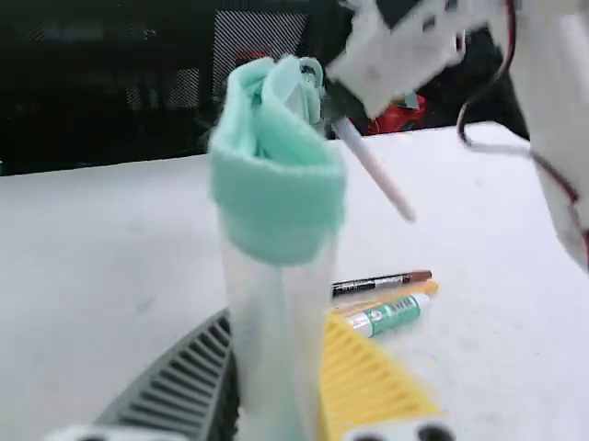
How far are pixel x=358, y=412 and the brown pencil at x=382, y=282 from each other, in m?
=> approx 0.277 m
Who's farther from the camera here, pixel x=353, y=377 or the brown pencil at x=382, y=282?
=> It's the brown pencil at x=382, y=282.
Based on this photo, what's the distance between pixel x=91, y=71 and pixel x=353, y=377, in m?
=> Just about 0.567 m.
Please verify whether the lens is less than 0.4 m from pixel x=91, y=71. Reply YES or NO.
=> NO
Along the optical axis, what's the offset from pixel x=358, y=412 to pixel x=311, y=25, in m?
=> 0.525 m behind.
What distance is pixel x=121, y=199 from the camera at, in m?
=> 0.432 m or so.
What's the z-distance of pixel x=153, y=81 from the camera, in m?
=> It's 0.578 m away.
i need the depth for pixel x=53, y=367
Give it in m.
=> Roughly 0.279 m.
